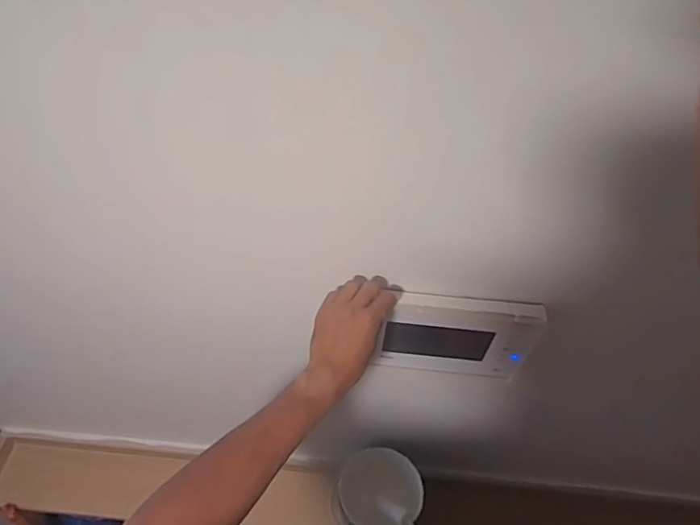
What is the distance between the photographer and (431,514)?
1.868 m

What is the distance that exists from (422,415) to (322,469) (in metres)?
0.278

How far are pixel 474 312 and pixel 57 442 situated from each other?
3.606ft

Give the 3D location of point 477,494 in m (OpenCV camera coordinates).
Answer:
(0.457, 0.833, 1.826)

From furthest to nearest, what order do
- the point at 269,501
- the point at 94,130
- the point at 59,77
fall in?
the point at 269,501
the point at 94,130
the point at 59,77

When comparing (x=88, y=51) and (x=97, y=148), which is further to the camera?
(x=97, y=148)

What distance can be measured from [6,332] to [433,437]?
3.054ft

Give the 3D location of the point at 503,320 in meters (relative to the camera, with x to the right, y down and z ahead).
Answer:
(0.201, 0.075, 0.667)

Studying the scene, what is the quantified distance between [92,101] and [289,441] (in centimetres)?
81.4

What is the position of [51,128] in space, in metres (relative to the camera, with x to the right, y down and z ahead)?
(-0.572, -0.257, 0.977)

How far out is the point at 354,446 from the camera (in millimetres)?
1061

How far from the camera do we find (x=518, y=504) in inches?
68.87

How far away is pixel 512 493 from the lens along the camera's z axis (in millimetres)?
1749

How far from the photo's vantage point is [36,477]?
1210 mm

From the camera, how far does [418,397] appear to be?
1.018 metres

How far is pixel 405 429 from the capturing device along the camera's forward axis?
3.473 ft

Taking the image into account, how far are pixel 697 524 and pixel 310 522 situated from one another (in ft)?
3.446

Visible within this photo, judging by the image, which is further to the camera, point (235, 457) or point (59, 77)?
point (59, 77)

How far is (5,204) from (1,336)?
0.957 ft

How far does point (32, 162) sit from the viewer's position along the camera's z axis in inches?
38.68

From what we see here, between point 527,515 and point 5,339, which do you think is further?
point 527,515

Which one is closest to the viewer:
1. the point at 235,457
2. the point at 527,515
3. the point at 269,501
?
the point at 235,457

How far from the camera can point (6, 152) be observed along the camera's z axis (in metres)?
0.919
